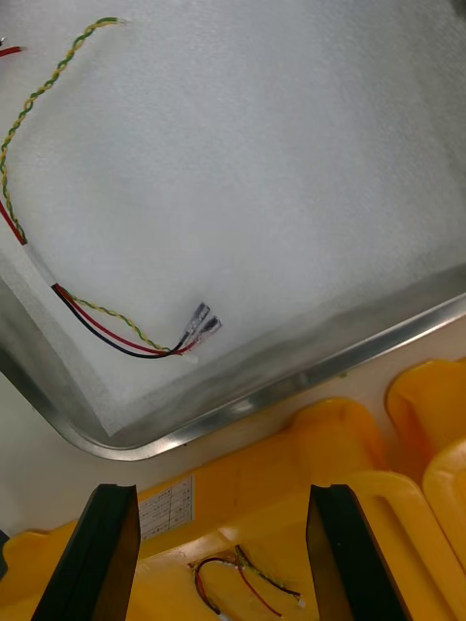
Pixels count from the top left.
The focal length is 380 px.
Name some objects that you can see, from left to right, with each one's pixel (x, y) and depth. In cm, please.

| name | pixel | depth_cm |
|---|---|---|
| wire harness | [200, 326] | 20.5 |
| wire harness | [239, 561] | 28.4 |
| yellow plastic bin | [255, 497] | 19.3 |
| white foam sheet | [267, 164] | 17.4 |
| metal tray | [300, 357] | 19.4 |
| yellow plastic bin | [425, 404] | 20.4 |

